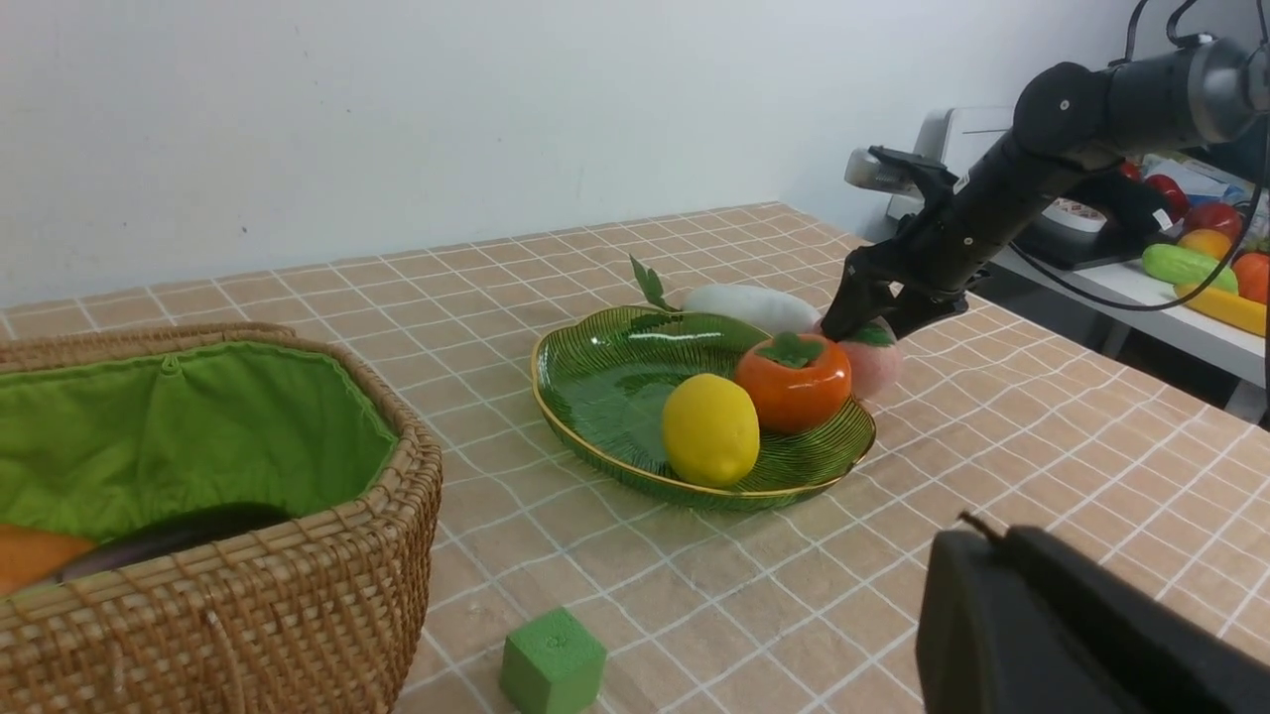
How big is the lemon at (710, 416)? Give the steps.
Physical span ~ 7.2 cm
Endpoints: (710, 374), (710, 486)
Span in the image = 486 - 374 = 112 px
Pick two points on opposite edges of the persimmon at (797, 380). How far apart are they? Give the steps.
Physical span ~ 7.5 cm
Endpoints: (773, 337), (822, 423)
Span in the image = sqrt((822 - 773)**2 + (423 - 337)**2) = 99 px
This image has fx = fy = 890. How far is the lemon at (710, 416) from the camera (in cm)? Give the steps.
Distance from the camera = focal length * physical span / span in the image = 890 * 7.2 / 112 = 57.2 cm
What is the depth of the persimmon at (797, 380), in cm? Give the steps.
Distance from the camera = focal length * physical span / span in the image = 890 * 7.5 / 99 = 67.4 cm
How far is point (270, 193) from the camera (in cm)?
70.5
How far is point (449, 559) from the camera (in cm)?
47.7
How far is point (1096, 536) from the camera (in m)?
0.61
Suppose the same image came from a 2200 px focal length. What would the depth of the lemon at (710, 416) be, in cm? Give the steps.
Distance from the camera = focal length * physical span / span in the image = 2200 * 7.2 / 112 = 141.4 cm
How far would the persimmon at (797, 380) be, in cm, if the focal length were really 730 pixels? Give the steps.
Distance from the camera = focal length * physical span / span in the image = 730 * 7.5 / 99 = 55.3 cm
